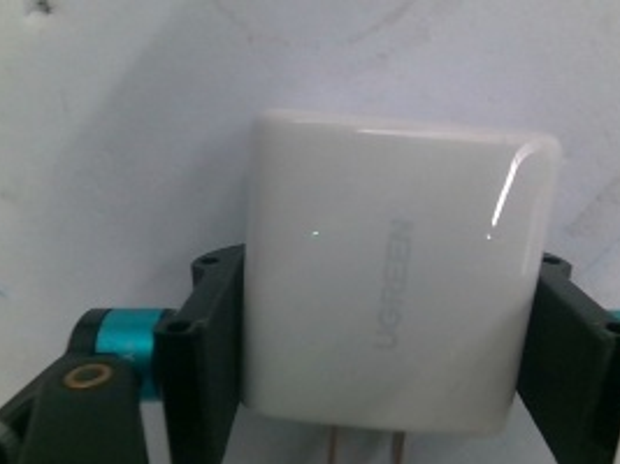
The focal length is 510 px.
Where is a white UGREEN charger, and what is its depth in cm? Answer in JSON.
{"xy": [400, 214], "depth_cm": 7.2}
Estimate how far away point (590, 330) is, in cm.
6.7
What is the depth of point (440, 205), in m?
0.072
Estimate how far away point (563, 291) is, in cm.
7.5
